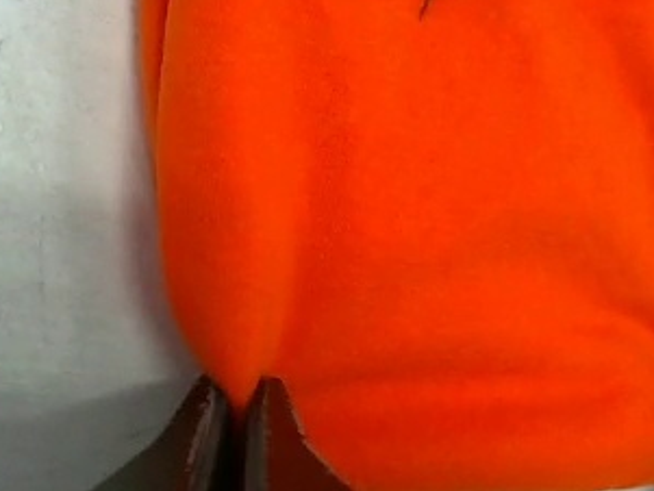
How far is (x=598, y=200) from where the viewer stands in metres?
0.19

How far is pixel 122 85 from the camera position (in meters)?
0.14

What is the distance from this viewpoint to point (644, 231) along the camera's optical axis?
0.651ft

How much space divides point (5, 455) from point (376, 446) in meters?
0.07

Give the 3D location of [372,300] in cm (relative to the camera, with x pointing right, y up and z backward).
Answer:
(0.8, -1.0, -16.0)

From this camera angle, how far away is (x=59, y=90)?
0.14 meters

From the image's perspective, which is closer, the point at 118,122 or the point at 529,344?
the point at 118,122

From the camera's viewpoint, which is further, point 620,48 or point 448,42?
point 620,48

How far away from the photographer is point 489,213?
0.17 meters

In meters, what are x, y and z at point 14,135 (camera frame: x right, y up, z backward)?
(-0.049, 0.017, -0.131)

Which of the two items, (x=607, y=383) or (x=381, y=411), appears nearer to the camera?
(x=381, y=411)

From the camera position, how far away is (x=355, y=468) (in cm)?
16.2

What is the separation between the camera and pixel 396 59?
0.16m

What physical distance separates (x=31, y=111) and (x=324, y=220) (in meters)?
0.05

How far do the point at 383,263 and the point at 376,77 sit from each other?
34 millimetres

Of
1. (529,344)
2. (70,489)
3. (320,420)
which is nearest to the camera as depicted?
(70,489)

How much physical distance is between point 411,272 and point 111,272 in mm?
57

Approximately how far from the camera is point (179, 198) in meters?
0.14

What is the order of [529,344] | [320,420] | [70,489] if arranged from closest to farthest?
[70,489], [320,420], [529,344]

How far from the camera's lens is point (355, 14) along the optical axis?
0.515 feet

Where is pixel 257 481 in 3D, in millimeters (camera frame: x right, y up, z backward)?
(-8, -27, -95)

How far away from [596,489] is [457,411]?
2.10 inches

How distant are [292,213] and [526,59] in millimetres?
63
